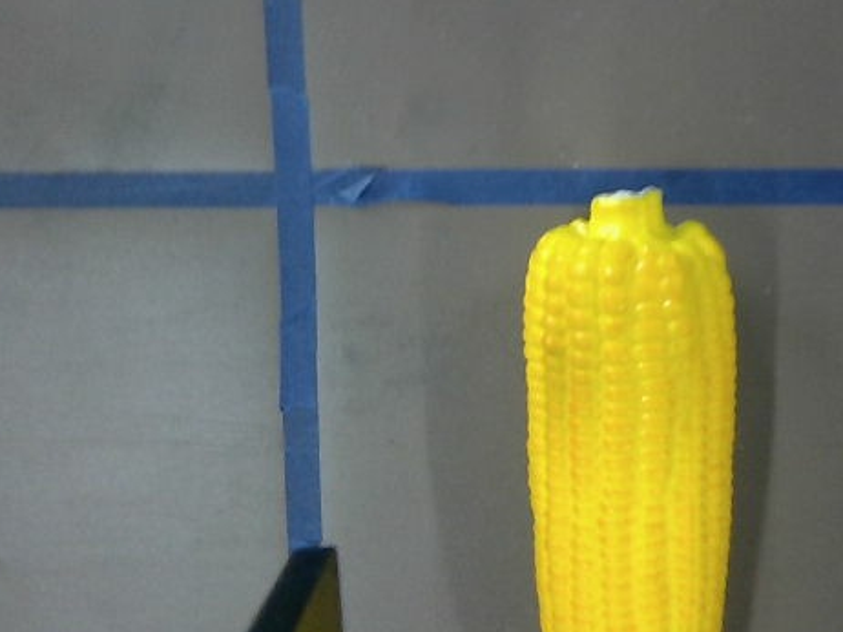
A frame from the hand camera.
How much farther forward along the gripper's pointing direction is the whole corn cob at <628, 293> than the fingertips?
approx. 0.032 m
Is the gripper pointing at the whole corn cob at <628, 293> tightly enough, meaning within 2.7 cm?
no
